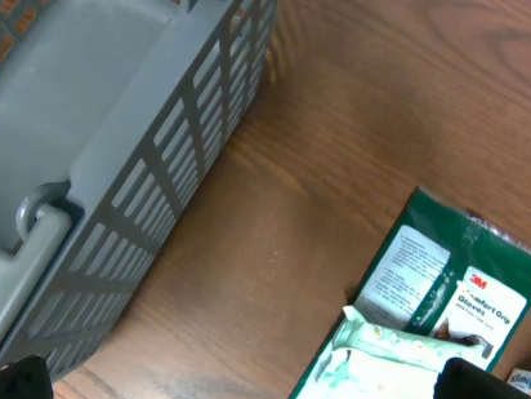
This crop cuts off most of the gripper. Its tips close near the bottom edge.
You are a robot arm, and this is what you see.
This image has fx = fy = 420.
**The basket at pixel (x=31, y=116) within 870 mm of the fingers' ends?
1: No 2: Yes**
2

